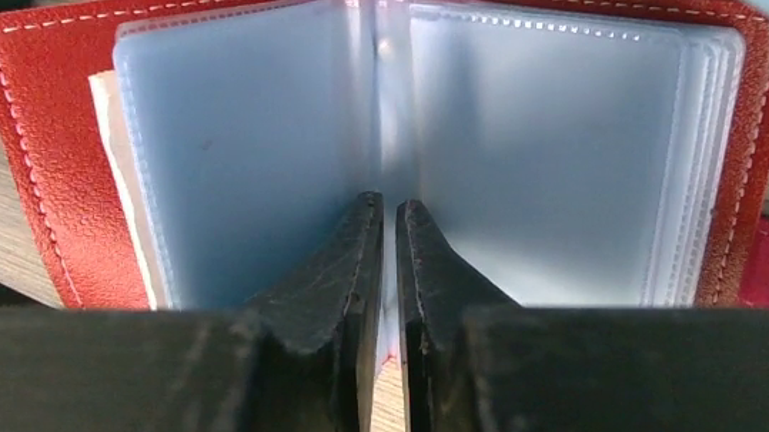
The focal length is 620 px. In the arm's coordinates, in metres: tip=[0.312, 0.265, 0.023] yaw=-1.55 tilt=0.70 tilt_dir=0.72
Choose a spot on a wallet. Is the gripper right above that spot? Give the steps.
Wallet: at (684, 93)
Where the gripper would land: (405, 193)
Gap right in the image ≈ 0.061 m
Gap up in the image ≈ 0.038 m
Image right, in the arm's axes = (cos(yaw), sin(yaw)) = (cos(-1.55), sin(-1.55)) = (0.021, -1.000)
Image up, in the arm's axes = (-sin(yaw), cos(yaw)) = (1.000, 0.021)
Move = gap right × image right + gap up × image up = 0.061 × (0.021, -1.000) + 0.038 × (1.000, 0.021) = (0.039, -0.060) m
Goal = tip + move = (0.312, 0.265) + (0.039, -0.060) = (0.351, 0.205) m
Length of the move = √(0.039² + (-0.060)²) = 0.072 m
Lined up (within 0.02 m)? 0.072 ≥ 0.02, so no
